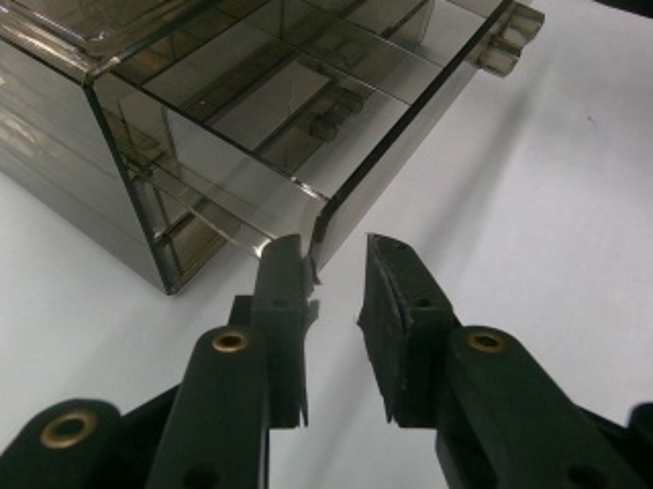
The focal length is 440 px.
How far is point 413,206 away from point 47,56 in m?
0.17

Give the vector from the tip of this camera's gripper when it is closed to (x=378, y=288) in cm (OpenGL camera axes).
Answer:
(1.0, -0.1, 2.2)

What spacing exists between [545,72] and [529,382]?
290 mm

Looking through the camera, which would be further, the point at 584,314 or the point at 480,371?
the point at 584,314

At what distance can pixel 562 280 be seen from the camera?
0.680 feet

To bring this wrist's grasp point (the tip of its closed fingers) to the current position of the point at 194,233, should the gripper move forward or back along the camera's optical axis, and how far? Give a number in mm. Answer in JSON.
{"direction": "forward", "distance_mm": 52}

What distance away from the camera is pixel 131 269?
18.2 centimetres

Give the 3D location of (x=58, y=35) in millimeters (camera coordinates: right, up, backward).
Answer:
(-63, 49, -99)

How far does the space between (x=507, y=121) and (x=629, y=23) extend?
169 millimetres

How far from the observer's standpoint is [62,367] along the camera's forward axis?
0.514 feet

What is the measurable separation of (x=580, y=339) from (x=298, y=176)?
5.63 inches

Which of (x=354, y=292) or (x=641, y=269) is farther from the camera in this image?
(x=641, y=269)

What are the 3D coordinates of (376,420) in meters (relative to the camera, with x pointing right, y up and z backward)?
(0.018, -0.064, -0.162)

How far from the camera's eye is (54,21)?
0.10 m

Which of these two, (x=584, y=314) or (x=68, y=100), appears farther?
(x=584, y=314)

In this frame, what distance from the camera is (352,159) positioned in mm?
232

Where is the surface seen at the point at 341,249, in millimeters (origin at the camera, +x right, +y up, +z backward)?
(6, -2, -201)

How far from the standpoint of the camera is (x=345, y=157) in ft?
0.76

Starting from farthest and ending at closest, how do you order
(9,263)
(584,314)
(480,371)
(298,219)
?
1. (584,314)
2. (9,263)
3. (298,219)
4. (480,371)

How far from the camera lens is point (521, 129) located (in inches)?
10.30

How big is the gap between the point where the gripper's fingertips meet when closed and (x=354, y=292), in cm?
7.8

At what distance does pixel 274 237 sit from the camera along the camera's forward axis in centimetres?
10.3

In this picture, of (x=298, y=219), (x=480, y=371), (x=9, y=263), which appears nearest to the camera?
(x=480, y=371)

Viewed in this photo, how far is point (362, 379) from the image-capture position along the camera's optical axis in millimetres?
170

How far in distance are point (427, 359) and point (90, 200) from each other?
12.6 centimetres

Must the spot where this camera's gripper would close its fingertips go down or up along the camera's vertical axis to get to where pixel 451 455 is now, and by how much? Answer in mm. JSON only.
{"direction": "down", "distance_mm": 27}
